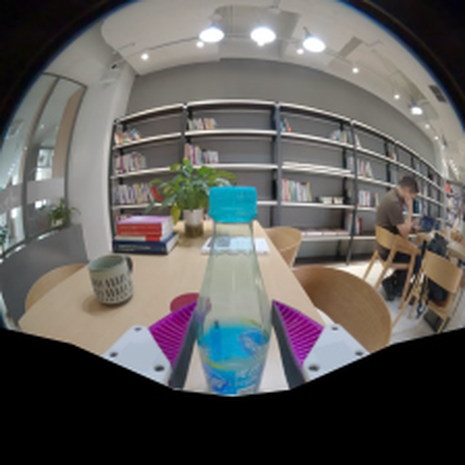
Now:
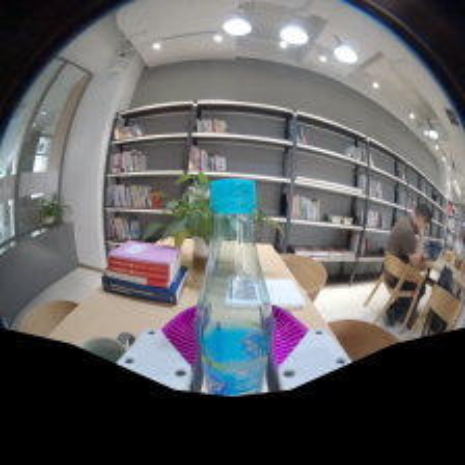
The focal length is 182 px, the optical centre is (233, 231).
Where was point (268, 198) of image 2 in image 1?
[260, 185]
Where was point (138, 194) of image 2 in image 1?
[140, 191]
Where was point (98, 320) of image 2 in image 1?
hidden
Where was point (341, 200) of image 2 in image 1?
[331, 182]
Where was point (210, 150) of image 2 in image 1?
[203, 146]
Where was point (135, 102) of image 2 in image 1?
[131, 109]
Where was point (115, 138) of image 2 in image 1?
[115, 143]
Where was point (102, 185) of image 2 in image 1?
[107, 187]
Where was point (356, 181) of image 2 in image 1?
[344, 163]
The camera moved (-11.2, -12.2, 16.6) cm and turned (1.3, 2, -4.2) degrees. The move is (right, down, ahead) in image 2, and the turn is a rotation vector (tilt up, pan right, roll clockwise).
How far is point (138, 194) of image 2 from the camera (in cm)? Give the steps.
In image 1: (140, 191)
Lens distortion: too large to triangulate
Estimated depth ~ 188.6 cm
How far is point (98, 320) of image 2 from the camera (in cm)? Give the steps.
In image 1: hidden, so can't triangulate
Estimated depth ~ 30.4 cm
